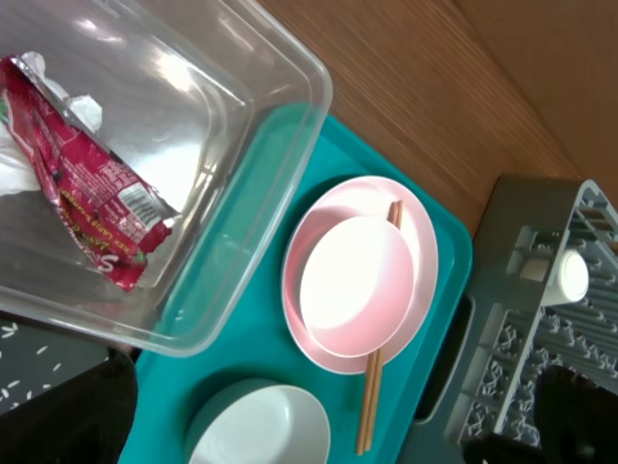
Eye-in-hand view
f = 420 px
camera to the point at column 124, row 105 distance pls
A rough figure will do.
29 centimeters

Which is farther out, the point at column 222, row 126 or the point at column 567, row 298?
The point at column 567, row 298

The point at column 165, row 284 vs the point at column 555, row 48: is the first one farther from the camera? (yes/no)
No

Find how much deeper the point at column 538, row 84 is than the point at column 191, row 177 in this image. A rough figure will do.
18 centimeters

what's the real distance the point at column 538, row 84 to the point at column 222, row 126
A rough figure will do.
41 centimeters

